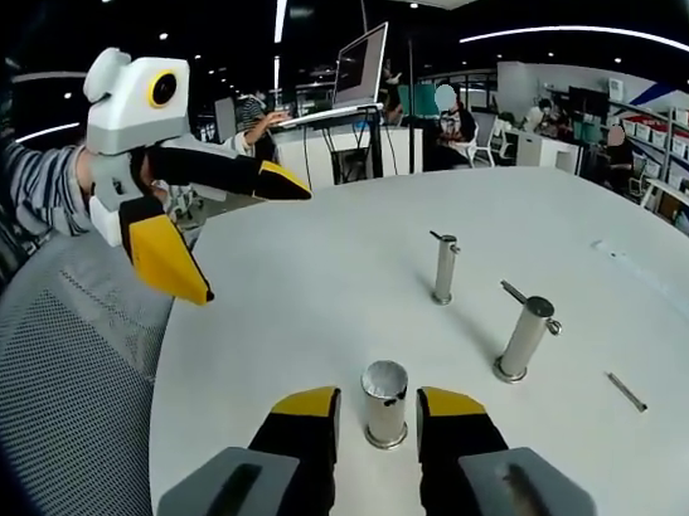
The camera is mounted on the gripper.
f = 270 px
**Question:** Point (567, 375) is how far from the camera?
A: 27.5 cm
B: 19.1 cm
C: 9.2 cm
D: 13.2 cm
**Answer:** D

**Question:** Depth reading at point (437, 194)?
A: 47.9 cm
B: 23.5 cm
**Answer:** A

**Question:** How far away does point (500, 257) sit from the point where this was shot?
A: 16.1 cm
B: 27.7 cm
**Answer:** B

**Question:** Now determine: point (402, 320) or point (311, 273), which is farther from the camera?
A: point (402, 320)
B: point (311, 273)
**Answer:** B

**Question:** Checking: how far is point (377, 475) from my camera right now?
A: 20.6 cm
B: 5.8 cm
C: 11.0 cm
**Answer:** C

